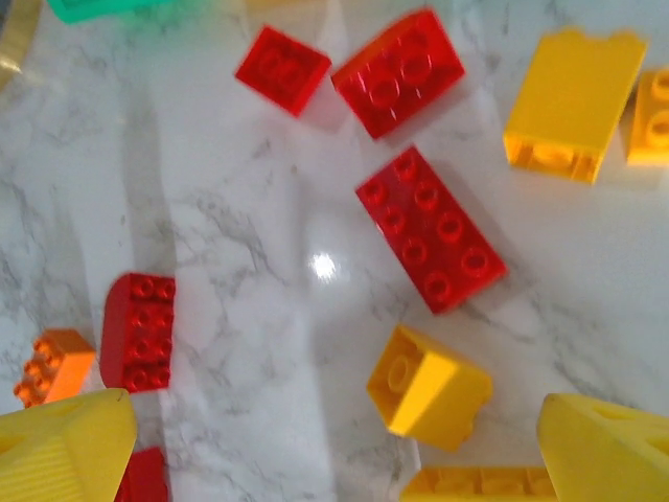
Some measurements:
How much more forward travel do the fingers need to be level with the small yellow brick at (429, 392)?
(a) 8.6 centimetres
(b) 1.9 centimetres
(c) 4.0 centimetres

(c) 4.0 centimetres

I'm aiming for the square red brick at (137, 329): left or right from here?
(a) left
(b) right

(a) left

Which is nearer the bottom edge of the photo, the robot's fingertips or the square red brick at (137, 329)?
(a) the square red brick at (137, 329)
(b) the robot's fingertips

(b) the robot's fingertips

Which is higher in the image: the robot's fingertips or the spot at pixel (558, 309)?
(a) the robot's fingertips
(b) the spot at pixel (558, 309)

(b) the spot at pixel (558, 309)

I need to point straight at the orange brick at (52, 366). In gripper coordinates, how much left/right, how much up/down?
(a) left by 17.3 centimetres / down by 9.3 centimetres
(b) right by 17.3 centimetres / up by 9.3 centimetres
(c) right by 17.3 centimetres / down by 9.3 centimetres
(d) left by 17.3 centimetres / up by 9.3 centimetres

(a) left by 17.3 centimetres / down by 9.3 centimetres

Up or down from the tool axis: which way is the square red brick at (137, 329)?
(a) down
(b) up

(a) down

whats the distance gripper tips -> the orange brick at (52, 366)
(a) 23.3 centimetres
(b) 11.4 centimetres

(a) 23.3 centimetres

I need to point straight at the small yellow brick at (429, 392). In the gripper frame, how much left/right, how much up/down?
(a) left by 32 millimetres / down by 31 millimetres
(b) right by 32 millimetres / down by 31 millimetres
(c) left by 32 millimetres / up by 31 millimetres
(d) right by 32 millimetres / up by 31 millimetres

(b) right by 32 millimetres / down by 31 millimetres

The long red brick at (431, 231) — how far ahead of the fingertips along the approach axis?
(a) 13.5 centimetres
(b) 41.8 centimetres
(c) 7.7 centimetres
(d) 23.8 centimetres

(c) 7.7 centimetres

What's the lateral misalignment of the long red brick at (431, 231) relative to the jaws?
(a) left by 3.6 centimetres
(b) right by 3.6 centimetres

(b) right by 3.6 centimetres

